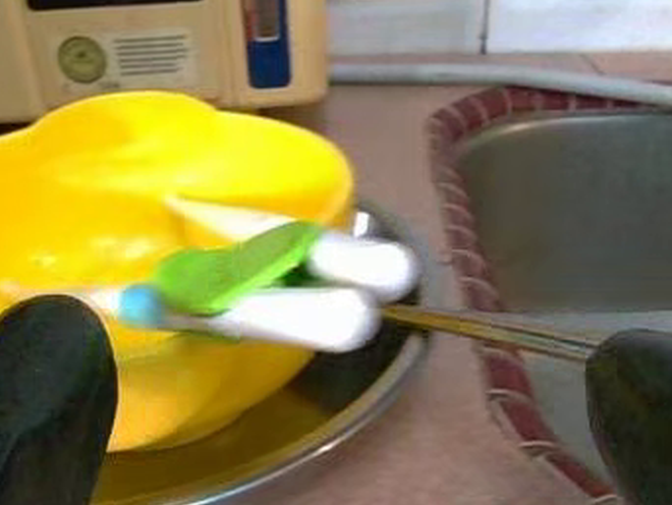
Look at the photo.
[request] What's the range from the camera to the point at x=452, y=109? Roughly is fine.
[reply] 16 in, roughly.
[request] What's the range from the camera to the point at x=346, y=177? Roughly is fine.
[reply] 7 in, roughly.
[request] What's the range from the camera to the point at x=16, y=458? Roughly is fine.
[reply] 3 in, roughly.
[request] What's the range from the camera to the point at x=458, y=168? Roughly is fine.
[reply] 15 in, roughly.
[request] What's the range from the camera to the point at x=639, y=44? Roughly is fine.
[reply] 19 in, roughly.
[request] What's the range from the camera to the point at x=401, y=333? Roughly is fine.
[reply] 7 in, roughly.
